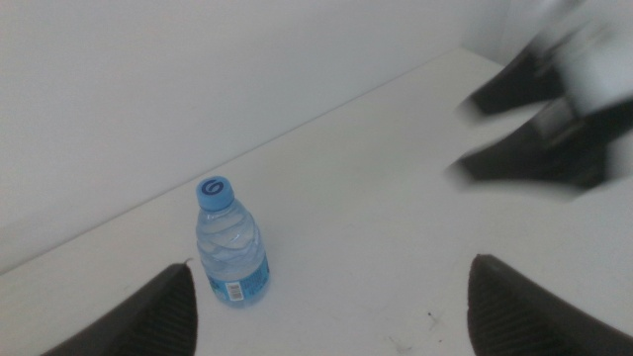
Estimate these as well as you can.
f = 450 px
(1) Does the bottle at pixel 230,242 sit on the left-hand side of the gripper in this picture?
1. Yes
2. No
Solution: 1
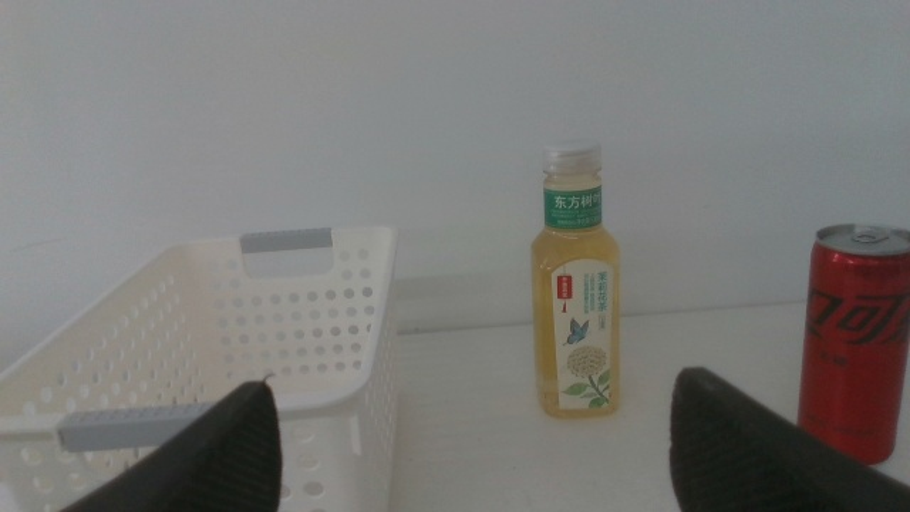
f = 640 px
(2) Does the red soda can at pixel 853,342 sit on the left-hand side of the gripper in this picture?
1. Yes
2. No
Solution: 2
